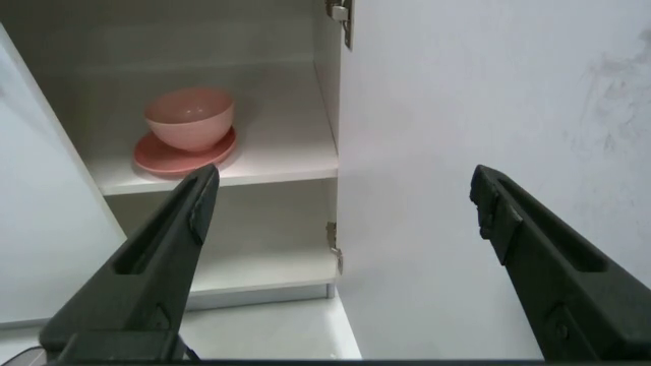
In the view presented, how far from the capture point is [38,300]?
2.095ft

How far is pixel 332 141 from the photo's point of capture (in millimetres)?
559

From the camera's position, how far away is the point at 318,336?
0.726 metres

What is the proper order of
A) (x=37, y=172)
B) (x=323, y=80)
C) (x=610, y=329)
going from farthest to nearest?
(x=323, y=80), (x=37, y=172), (x=610, y=329)

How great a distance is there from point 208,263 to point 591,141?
0.702 m

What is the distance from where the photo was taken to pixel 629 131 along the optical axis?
116mm

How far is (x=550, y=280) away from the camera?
0.261 feet

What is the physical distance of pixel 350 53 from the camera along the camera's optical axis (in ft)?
1.219

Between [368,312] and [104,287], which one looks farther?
[368,312]

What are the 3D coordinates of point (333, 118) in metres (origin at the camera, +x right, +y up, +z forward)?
(0.018, 0.112, 0.558)

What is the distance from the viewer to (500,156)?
7.03 inches

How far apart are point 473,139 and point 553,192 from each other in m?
0.059

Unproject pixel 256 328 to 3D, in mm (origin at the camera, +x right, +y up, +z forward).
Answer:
(-146, -321, 736)

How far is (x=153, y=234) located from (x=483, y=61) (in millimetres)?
178

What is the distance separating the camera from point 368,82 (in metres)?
0.336

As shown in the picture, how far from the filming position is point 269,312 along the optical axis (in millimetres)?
759

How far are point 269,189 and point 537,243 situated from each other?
75.8 cm

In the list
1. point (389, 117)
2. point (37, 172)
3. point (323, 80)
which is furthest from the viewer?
point (323, 80)

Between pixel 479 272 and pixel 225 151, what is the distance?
415mm

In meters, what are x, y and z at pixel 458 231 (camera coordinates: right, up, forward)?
(0.095, -0.033, 0.232)

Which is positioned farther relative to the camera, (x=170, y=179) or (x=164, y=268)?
(x=170, y=179)

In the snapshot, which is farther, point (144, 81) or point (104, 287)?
point (144, 81)
